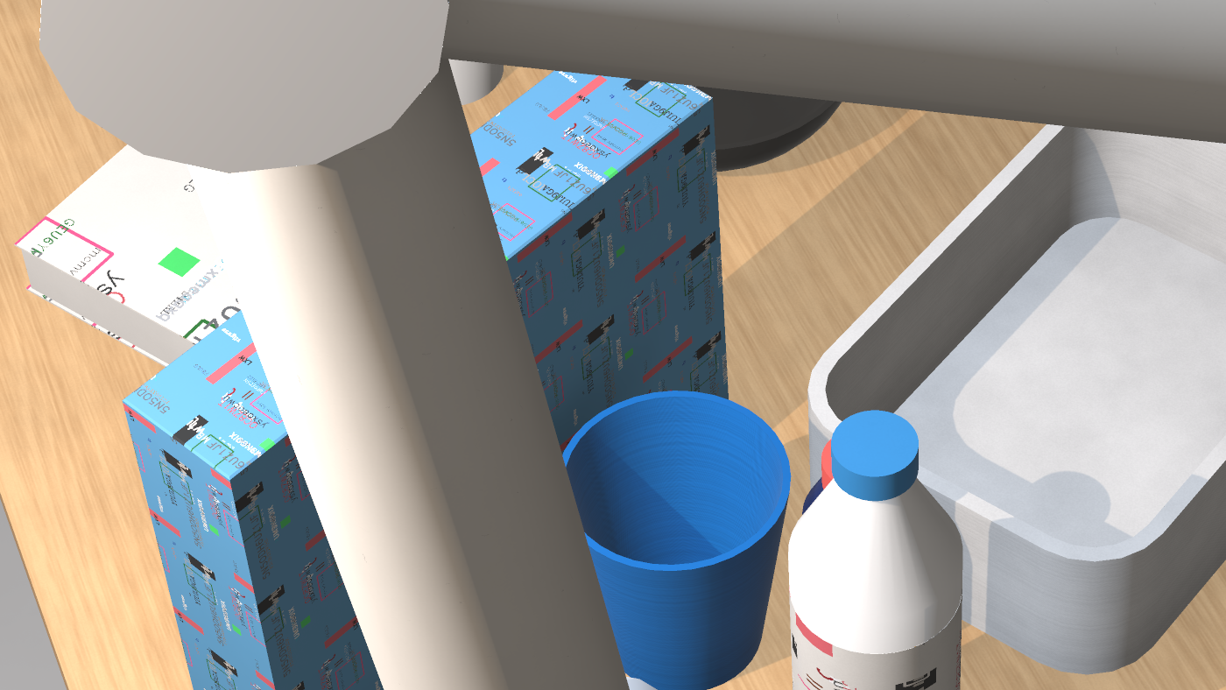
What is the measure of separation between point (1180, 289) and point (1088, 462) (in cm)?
10.6

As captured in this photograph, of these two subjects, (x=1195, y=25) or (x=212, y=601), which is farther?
(x=212, y=601)

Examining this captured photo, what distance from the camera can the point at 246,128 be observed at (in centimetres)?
78.7

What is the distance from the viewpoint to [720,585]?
4.323 feet

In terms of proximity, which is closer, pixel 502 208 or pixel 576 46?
pixel 576 46

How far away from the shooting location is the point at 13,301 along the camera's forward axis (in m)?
1.545

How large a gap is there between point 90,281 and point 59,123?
0.136 meters

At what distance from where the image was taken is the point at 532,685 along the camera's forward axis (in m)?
0.975

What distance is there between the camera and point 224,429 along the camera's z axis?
4.048ft

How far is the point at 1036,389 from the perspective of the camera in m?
1.471

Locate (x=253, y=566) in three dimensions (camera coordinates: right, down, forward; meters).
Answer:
(-0.128, 0.079, 1.257)

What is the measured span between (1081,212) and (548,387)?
0.987ft

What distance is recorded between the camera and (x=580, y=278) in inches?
52.20

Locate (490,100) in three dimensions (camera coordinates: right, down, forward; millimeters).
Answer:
(-56, -112, 1613)

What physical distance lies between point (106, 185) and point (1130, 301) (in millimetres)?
449

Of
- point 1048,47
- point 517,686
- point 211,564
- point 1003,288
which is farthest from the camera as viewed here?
point 1003,288

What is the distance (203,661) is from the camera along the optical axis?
4.417ft
